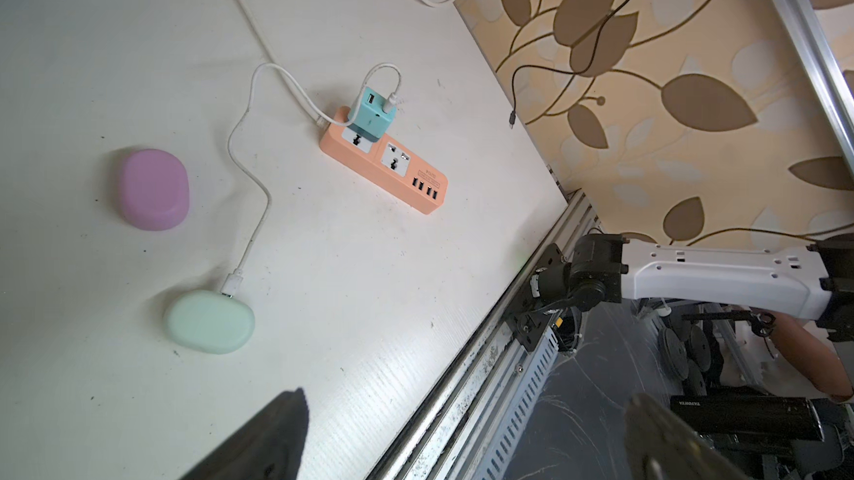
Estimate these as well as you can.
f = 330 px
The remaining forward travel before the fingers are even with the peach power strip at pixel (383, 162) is 315 mm.
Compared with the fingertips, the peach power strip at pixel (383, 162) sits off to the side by 96 mm left.
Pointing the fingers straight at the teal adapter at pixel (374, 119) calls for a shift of 98 mm left and 22 mm up.
